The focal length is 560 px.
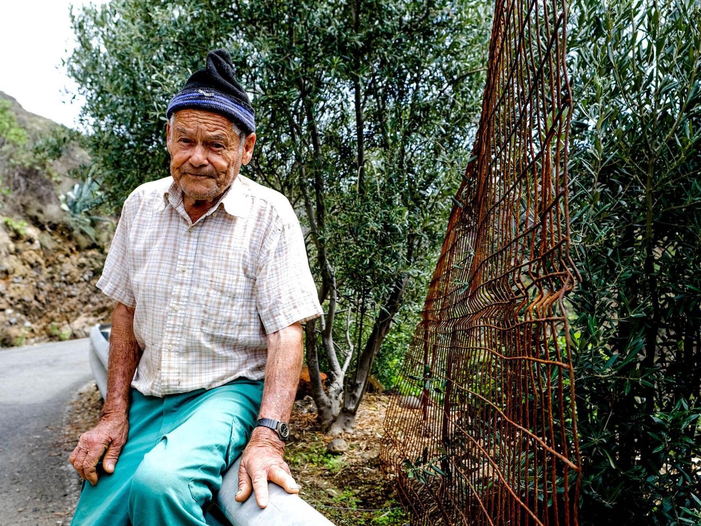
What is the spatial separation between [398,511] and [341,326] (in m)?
2.52

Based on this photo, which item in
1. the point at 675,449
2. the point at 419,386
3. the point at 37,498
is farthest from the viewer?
the point at 37,498

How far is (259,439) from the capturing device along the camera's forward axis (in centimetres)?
215

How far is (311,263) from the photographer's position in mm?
5257

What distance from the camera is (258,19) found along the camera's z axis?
435 cm

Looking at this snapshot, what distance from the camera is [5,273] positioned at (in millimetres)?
12515

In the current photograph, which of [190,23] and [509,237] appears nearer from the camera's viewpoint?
[509,237]

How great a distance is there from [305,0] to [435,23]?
106cm

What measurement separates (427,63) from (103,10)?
3.39m

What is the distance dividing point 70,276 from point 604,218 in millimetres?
14686

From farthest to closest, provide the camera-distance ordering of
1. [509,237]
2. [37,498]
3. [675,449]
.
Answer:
[37,498], [675,449], [509,237]

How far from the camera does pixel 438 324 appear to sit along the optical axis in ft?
10.1

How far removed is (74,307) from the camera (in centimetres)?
1438

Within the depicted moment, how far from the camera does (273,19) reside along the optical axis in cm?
428

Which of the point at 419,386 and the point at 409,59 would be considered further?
the point at 409,59

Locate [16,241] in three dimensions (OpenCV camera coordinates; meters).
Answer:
(-7.95, -0.52, 13.38)

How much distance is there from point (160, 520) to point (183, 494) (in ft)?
0.34

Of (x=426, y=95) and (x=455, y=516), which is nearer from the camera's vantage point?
(x=455, y=516)

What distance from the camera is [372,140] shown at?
488 cm

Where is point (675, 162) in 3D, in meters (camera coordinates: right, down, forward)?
(1.37, -0.42, 2.32)

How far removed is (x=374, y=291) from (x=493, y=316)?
247 centimetres

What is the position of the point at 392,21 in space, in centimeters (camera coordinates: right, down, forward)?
(33, -189, 433)

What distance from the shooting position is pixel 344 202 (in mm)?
4585
